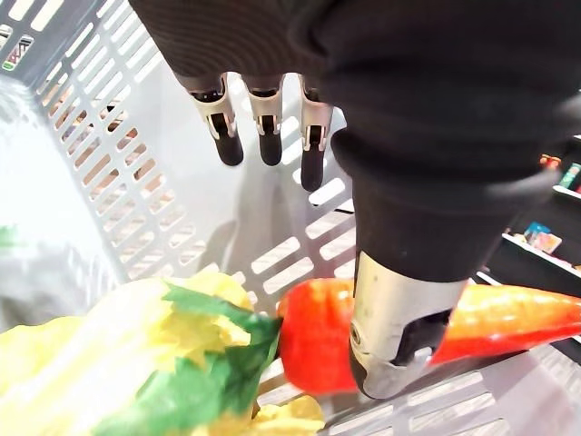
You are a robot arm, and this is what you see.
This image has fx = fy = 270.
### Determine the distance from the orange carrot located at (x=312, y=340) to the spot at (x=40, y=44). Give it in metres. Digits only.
0.339

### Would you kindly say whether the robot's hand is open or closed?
The hand looks open, with its fingers and thumb spread apart.

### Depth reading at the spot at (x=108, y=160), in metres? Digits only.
0.235

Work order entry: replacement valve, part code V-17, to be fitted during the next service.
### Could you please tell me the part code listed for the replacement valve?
V-17

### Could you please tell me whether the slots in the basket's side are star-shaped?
No, they are elongated with rounded ends.

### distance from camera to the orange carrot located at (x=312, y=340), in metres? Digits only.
0.112

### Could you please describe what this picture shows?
A black and silver robotic hand reaches into a light grey slotted basket holding a shiny red-orange item that looks like a toy vegetable and a yellow and green item.

